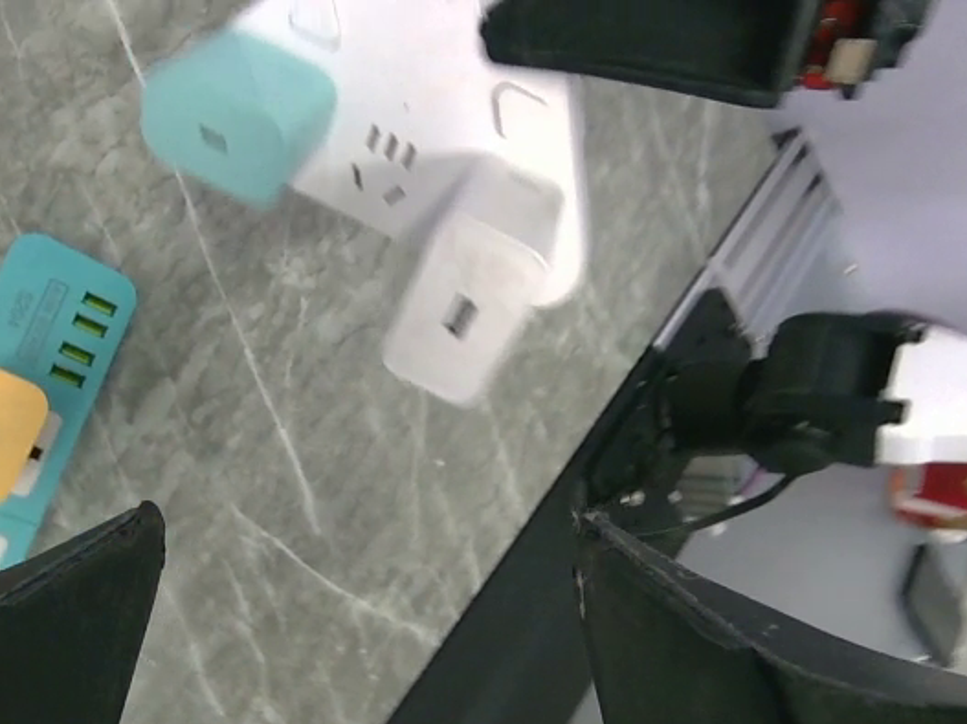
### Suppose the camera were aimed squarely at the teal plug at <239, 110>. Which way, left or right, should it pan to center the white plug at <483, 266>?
right

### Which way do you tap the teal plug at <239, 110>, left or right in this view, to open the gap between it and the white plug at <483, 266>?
left

